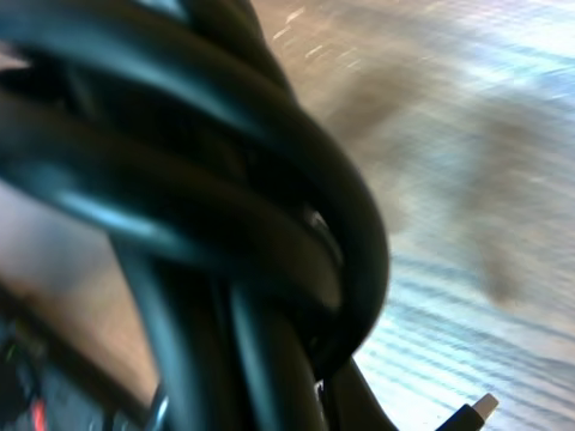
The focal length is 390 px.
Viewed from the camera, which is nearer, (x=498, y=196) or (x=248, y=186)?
(x=248, y=186)

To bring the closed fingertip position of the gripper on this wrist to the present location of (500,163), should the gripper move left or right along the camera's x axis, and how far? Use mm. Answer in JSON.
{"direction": "right", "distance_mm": 78}

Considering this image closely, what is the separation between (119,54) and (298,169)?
3.5cm

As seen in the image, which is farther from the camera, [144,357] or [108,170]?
[144,357]

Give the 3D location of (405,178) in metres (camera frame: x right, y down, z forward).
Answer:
(0.053, -0.016, 0.170)

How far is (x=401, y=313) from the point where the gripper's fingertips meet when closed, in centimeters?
10.1

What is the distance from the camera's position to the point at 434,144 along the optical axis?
161 mm

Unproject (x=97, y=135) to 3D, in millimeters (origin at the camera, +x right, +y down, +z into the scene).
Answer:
(-30, -13, 64)

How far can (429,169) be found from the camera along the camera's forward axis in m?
0.164

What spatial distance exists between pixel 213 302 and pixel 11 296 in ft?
1.271

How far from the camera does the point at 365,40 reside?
0.168 m

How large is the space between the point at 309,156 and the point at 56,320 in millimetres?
355

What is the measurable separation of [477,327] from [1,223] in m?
0.392

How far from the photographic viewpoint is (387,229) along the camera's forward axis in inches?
7.05

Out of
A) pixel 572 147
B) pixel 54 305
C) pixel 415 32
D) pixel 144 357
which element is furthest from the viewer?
pixel 54 305

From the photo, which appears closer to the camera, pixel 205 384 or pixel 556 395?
pixel 205 384

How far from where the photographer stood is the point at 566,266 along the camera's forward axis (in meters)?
0.144

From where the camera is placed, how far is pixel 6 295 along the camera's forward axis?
37.0cm

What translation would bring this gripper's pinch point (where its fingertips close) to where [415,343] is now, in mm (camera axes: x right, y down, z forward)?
(54, 27, 88)

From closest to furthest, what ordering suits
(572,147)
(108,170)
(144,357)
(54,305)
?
1. (108,170)
2. (572,147)
3. (144,357)
4. (54,305)

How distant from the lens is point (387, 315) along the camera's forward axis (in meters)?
0.187

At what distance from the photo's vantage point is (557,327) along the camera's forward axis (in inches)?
5.87

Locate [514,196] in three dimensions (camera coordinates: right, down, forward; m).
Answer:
(0.092, -0.007, 0.149)

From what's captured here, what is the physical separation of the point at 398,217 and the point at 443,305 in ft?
0.149

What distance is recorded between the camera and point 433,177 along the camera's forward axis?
16.4cm

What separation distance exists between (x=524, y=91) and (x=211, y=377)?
0.148 metres

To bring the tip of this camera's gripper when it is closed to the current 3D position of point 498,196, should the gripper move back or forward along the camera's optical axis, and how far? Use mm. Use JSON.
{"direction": "forward", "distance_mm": 57}
